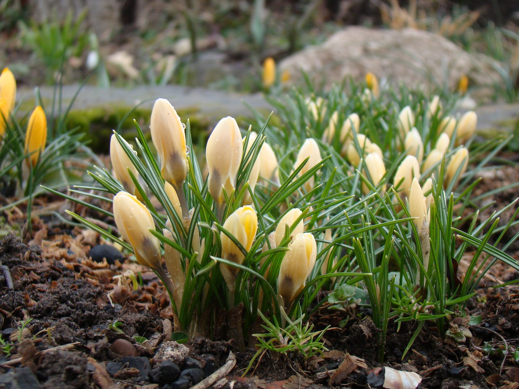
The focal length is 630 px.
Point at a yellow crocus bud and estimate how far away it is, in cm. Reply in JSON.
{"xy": [169, 142], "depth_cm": 25.8}
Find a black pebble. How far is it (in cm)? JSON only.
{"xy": [106, 253], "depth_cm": 36.8}
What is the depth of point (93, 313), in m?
0.289
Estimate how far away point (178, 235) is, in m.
0.269
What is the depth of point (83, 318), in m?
0.287
